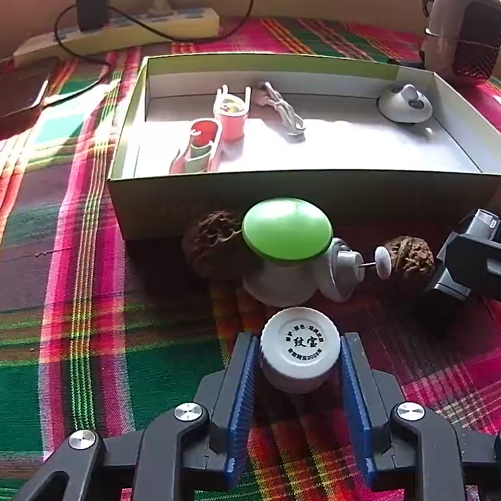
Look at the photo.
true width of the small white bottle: 2.5 cm
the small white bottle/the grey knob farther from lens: The grey knob
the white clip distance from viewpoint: 22.6 cm
